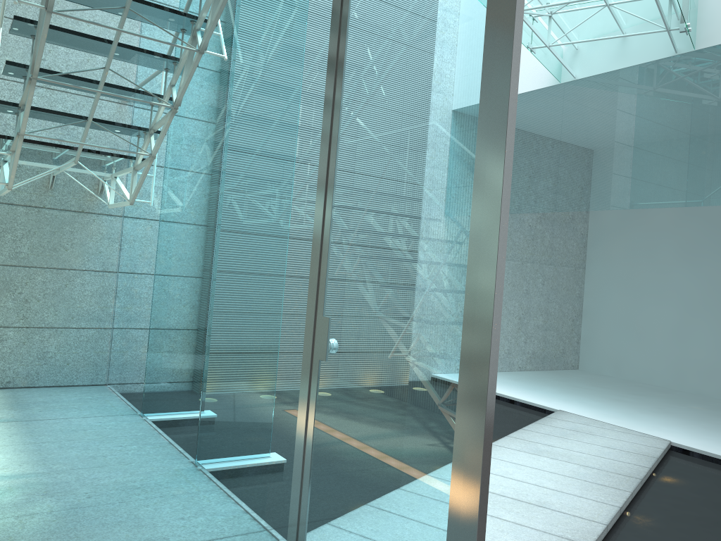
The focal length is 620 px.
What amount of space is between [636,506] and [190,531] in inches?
83.0

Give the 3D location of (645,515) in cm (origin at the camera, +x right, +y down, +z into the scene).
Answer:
(132, 124, 289)

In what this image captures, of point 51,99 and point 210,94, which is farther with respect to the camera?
point 51,99

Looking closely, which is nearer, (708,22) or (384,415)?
(384,415)

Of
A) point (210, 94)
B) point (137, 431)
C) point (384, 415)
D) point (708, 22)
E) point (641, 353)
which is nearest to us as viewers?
point (384, 415)

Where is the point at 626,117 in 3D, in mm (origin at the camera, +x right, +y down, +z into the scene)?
(1982, -981, 4653)

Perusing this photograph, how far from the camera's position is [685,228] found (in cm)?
654

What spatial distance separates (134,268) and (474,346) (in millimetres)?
3177

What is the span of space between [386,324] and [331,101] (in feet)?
2.66

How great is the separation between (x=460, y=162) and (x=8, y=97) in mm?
3675

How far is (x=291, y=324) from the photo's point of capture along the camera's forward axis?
2240 millimetres

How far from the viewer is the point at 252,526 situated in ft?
7.49

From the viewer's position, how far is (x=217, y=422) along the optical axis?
2.72 m

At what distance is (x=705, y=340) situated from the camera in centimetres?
627

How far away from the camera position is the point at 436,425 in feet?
5.12

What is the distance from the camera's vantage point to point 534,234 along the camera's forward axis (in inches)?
275

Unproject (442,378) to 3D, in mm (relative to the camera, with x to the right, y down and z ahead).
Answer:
(204, 323, 1556)

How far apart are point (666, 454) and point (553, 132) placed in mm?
2602

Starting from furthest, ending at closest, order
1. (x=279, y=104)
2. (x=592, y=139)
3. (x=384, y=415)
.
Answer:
(x=592, y=139) → (x=279, y=104) → (x=384, y=415)

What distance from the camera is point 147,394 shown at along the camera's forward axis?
3.62 m

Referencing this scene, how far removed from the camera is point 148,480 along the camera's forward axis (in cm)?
266

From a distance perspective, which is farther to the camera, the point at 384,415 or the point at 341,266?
the point at 341,266

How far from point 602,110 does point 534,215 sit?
7.44ft
